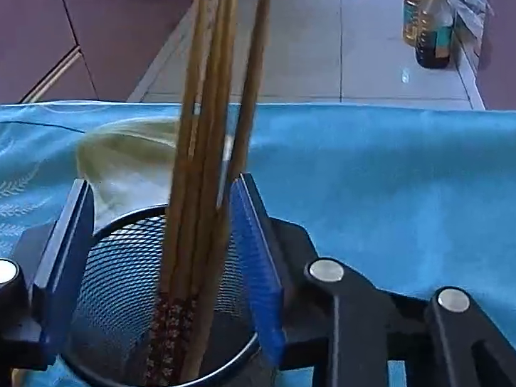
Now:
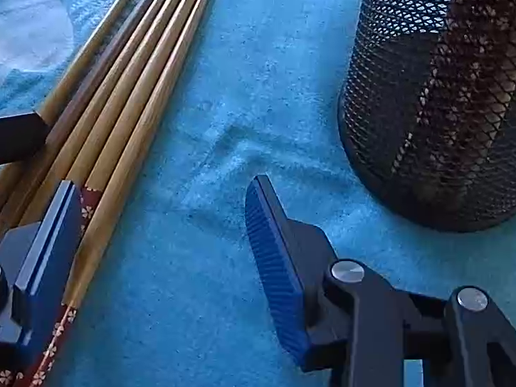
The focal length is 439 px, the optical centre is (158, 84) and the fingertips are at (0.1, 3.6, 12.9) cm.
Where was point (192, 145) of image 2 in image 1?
out of view
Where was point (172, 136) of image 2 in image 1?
[31, 384]
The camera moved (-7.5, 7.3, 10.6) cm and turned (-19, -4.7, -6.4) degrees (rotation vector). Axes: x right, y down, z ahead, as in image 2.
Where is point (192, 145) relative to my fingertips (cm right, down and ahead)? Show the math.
Match in image 1: out of view, so can't triangulate
Depth by eye ≈ 14.5 cm
Right of the camera = (x − centre x) × depth / focal length = (192 − 158) × 14.5 / 439 = 1.1 cm
Down from the camera = (y − centre y) × depth / focal length = (145 − 84) × 14.5 / 439 = 2.0 cm
From the fingertips = (right, down, depth) − fingertips = (1.1, 2.0, 14.5) − (0.1, 3.6, 12.9) = (1.0, -1.6, 1.6) cm
Would closing now pinch that exact spot? no
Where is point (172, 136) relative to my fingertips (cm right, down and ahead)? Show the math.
Match in image 1: (31, 384)
Lens distortion: too large to triangulate
Depth by eye ≈ 14.8 cm
Right of the camera = (x − centre x) × depth / focal length = (172 − 158) × 14.8 / 439 = 0.5 cm
Down from the camera = (y − centre y) × depth / focal length = (136 − 84) × 14.8 / 439 = 1.8 cm
From the fingertips = (right, down, depth) − fingertips = (0.5, 1.8, 14.8) − (0.1, 3.6, 12.9) = (0.4, -1.8, 1.9) cm
Would closing now pinch that exact spot? no
